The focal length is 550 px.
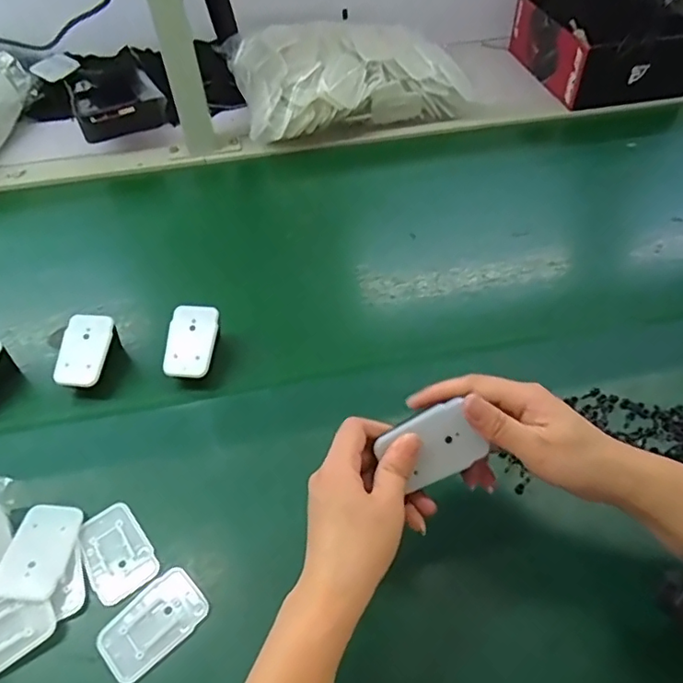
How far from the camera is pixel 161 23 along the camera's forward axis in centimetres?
61.7

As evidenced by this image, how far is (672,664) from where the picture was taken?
1.181ft

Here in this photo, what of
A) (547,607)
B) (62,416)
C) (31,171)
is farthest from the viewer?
(31,171)

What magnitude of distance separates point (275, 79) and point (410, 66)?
0.175m

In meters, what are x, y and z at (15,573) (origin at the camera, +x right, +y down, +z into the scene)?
(-0.229, 0.162, 0.385)

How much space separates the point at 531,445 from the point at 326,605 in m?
0.154

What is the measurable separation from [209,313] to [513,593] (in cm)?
34.4

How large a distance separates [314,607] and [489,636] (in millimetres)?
177

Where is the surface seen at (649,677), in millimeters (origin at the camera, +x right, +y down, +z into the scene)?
(203, 222, 363)

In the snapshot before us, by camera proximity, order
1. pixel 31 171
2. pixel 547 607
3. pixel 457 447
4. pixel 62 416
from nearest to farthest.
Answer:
1. pixel 457 447
2. pixel 547 607
3. pixel 62 416
4. pixel 31 171

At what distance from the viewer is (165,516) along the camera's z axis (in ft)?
1.394

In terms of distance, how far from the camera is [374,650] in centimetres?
40.5

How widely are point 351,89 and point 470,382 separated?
492 mm

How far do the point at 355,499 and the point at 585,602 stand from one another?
0.205 metres

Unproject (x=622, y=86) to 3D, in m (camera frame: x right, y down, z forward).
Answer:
(0.389, -0.352, 0.760)

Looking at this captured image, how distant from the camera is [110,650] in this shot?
36.8 centimetres

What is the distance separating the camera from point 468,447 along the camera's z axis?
14.08 inches

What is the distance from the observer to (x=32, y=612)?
1.228 ft

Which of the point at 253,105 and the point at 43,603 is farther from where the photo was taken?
the point at 253,105

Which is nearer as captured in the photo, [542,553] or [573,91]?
[542,553]

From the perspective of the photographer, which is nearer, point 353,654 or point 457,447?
point 457,447

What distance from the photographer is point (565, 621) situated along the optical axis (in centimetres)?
39.2

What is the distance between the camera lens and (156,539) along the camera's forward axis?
41.5cm
